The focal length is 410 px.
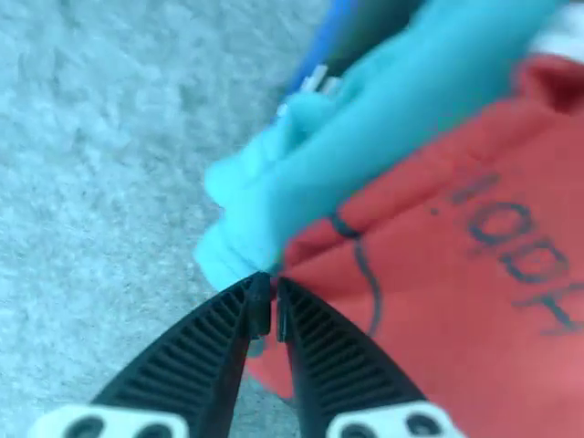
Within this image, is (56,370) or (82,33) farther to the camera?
(56,370)

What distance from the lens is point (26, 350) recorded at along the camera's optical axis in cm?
24.3

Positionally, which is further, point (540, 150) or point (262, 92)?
point (262, 92)

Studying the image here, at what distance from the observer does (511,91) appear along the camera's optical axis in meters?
0.091

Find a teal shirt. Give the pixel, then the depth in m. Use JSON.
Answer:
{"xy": [382, 119], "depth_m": 0.102}

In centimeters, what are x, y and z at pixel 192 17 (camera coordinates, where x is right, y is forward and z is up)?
(-4.1, 15.6, 7.6)

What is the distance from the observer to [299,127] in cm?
11.9

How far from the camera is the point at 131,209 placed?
19.6 centimetres

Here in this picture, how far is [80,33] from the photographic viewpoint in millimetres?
160

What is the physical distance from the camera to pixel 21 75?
0.169m

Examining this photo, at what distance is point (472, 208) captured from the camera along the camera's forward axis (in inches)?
3.89

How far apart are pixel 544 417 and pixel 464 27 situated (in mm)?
116

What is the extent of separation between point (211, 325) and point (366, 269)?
1.74 inches

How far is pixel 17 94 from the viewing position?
17.3 centimetres

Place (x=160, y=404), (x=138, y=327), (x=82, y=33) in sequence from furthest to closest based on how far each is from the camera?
(x=138, y=327)
(x=82, y=33)
(x=160, y=404)

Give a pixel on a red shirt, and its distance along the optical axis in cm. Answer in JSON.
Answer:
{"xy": [438, 229], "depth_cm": 10.4}

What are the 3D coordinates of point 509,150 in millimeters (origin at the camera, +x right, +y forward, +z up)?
(47, 92, 15)

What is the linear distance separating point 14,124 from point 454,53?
18.1cm

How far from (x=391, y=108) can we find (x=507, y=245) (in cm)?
4.4
